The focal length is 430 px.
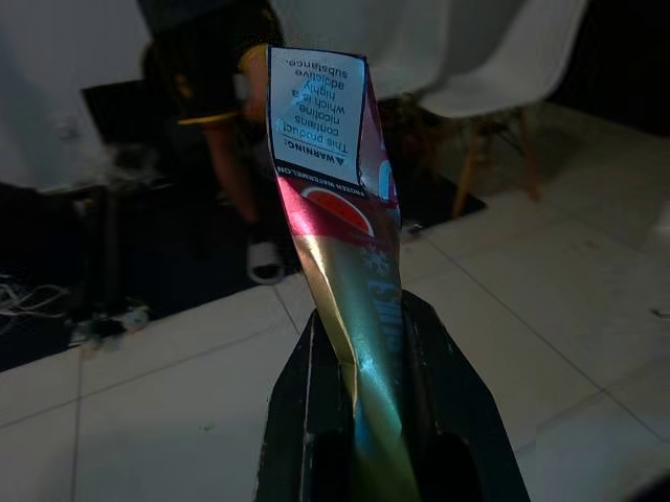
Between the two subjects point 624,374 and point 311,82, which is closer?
point 311,82

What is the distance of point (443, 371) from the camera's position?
0.070 m

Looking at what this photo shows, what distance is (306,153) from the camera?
0.098 meters

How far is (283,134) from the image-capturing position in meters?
0.099

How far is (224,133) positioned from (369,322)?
1.136 metres

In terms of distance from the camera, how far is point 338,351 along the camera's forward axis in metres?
0.073

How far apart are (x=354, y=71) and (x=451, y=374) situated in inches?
2.92

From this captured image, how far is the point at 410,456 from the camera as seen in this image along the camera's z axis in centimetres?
6.6

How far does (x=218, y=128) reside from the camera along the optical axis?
1.106 m

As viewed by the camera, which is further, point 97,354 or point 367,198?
point 97,354

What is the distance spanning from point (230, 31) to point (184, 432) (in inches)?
34.36

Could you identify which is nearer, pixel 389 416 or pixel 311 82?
pixel 389 416

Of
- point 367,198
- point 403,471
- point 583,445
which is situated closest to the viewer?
point 403,471

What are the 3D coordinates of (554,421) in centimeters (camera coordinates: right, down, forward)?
(45.0, 36.2, 87.1)

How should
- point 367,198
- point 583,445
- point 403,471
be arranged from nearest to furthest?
point 403,471 → point 367,198 → point 583,445

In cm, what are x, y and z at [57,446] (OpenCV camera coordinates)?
(-56.5, 40.7, 86.3)

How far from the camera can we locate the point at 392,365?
72 mm

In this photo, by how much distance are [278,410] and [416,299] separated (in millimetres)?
38

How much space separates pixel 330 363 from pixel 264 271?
1.268m

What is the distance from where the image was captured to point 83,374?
985 millimetres

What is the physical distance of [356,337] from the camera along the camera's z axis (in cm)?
7.2

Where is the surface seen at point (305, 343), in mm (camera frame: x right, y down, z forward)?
(-6, 19, 85)
